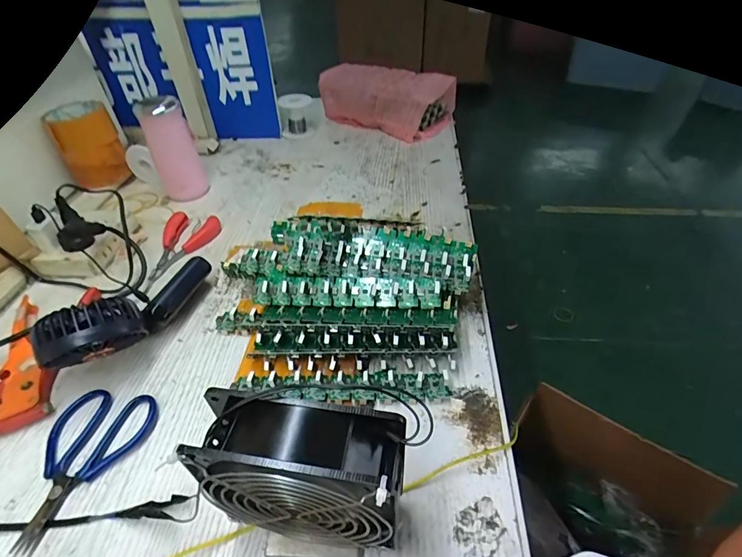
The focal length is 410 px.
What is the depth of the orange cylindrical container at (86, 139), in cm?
63.2
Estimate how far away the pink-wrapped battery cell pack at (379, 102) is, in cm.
79.2
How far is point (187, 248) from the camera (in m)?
0.53
